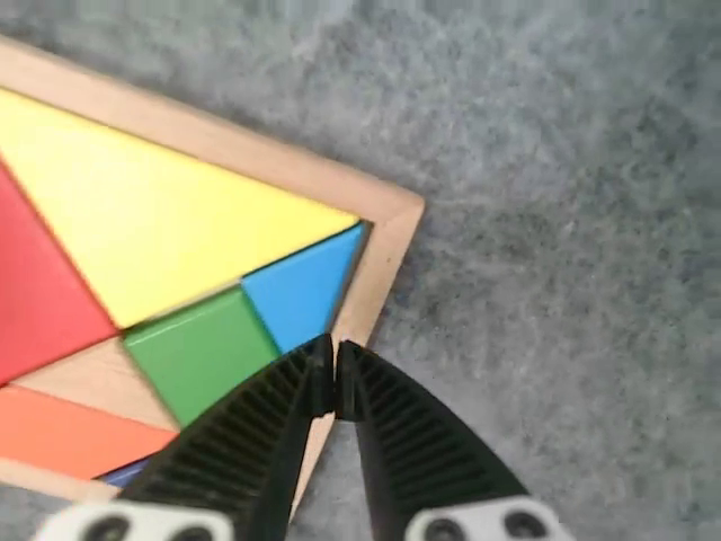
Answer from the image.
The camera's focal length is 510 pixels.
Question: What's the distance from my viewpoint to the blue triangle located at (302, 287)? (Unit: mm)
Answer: Roughly 136 millimetres

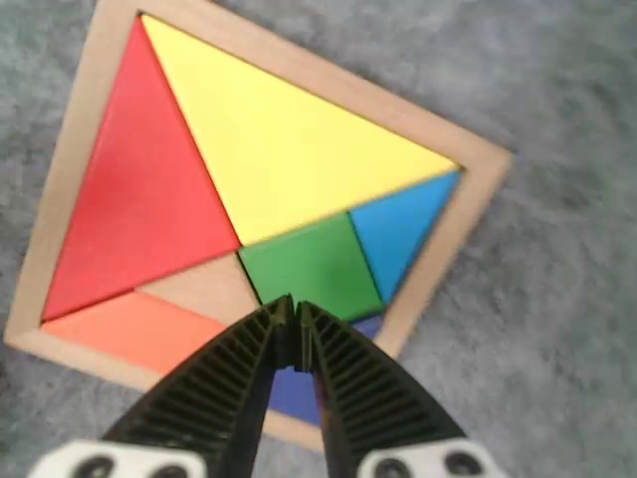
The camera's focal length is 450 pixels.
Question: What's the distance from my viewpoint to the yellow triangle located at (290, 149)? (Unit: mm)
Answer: Roughly 134 millimetres

